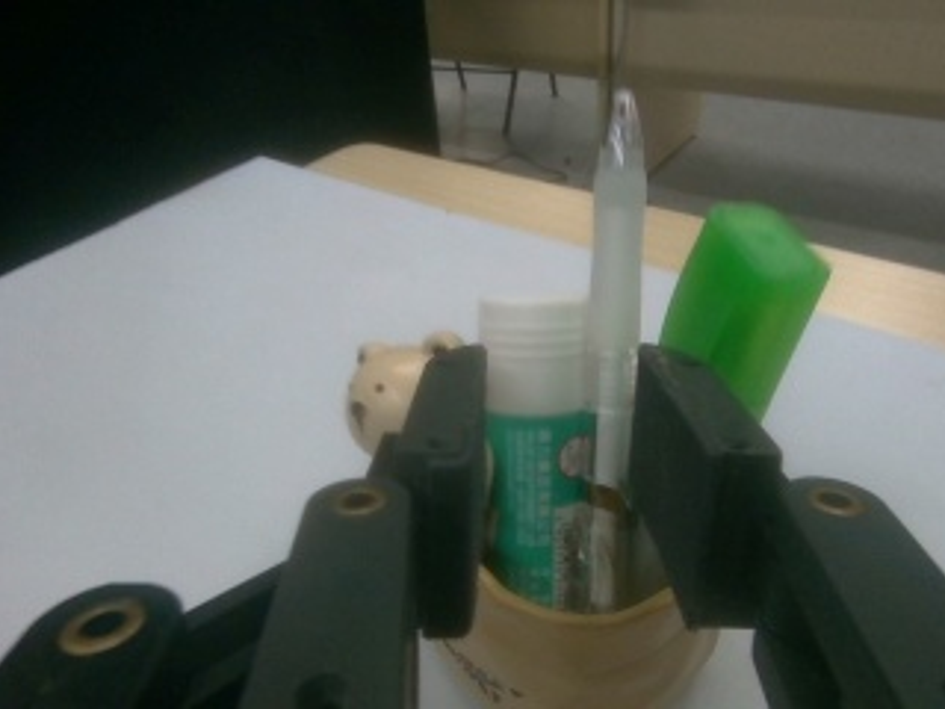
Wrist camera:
I'm about to grab the green marker at 754,273. How wide is it?
1: 0.5 cm 2: 1.1 cm 3: 0.2 cm 4: 2.2 cm
4
Depth-wise, the pen holder at 544,657 or the green marker at 754,273: which comes first?
1: the green marker 2: the pen holder
1
What's the 3D distance the green marker at 754,273 to the pen holder at 544,657?
1: 3.7 cm 2: 17.5 cm 3: 1.7 cm 4: 8.0 cm
4
